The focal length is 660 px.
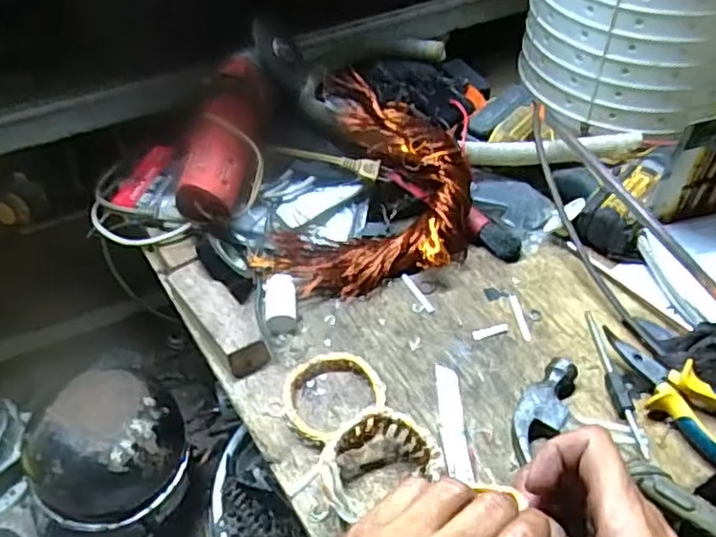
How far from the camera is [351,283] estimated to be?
2.198 ft

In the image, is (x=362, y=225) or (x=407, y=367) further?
(x=362, y=225)

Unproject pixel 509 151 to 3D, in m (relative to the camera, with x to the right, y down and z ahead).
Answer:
(0.165, -0.127, 0.719)

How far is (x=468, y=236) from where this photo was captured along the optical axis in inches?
27.69

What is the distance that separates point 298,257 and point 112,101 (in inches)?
13.47

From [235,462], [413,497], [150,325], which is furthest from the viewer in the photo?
[150,325]

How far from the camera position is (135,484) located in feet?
2.336

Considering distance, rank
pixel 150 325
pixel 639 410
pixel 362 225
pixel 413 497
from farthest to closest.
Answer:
pixel 150 325 > pixel 362 225 > pixel 639 410 > pixel 413 497

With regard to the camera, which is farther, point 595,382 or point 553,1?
point 553,1

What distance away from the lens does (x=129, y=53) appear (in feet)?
2.600

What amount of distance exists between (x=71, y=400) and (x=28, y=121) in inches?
13.18

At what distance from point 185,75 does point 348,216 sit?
0.290m

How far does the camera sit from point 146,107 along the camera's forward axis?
830mm

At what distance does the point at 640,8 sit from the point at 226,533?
28.83 inches

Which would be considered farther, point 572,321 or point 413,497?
point 572,321

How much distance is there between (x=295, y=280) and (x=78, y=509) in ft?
1.130

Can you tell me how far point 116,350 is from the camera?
102.2 centimetres

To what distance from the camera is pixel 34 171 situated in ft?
2.810

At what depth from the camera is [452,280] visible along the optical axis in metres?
0.686

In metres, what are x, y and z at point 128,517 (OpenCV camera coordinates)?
(-0.251, 0.272, 0.726)

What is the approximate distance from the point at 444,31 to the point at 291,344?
0.534m

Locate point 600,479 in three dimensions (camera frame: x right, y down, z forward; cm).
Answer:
(12.0, 10.4, 32.6)

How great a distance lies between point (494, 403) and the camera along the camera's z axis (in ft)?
1.931
